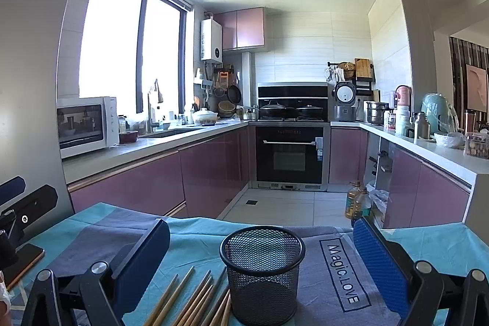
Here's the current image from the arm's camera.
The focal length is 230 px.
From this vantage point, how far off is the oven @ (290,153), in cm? It's 238.9 centimeters away.
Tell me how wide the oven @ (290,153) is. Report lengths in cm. Something like 85.0 centimeters.
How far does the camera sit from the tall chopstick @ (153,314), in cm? It's 19.0 centimeters away.
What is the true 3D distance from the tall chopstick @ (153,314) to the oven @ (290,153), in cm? Approximately 225.4 centimeters.
